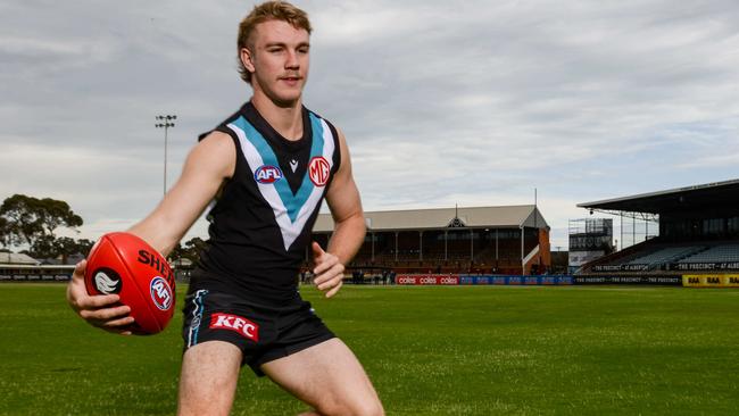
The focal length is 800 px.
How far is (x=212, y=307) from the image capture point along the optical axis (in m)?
4.30

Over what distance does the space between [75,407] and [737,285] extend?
60645mm

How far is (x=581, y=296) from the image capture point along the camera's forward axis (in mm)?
44500

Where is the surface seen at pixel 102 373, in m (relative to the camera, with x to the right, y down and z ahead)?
(-4.17, 2.59, 12.55)

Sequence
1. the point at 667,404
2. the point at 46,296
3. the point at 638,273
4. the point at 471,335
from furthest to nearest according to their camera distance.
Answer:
1. the point at 638,273
2. the point at 46,296
3. the point at 471,335
4. the point at 667,404

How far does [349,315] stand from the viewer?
27594mm

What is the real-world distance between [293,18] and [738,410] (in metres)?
7.51

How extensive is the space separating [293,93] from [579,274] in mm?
74381

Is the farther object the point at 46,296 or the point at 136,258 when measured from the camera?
the point at 46,296

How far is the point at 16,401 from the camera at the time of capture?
10.0 m

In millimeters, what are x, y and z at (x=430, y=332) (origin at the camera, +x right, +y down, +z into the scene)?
(1518, 3107, 20016)

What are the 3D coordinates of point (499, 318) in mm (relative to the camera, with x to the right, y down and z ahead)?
(4152, 3536, 25578)

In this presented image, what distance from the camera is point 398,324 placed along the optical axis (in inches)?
904

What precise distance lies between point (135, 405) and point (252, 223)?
614 cm

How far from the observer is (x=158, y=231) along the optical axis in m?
3.97

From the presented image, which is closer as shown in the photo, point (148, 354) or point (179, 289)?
point (148, 354)

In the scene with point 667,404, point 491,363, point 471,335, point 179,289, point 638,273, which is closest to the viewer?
point 667,404

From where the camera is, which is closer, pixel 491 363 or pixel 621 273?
pixel 491 363

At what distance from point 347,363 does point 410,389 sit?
21.2 ft

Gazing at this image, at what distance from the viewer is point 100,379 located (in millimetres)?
11930

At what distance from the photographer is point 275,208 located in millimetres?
4465

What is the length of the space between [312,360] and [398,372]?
8187 millimetres

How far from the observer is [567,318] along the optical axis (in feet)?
83.0
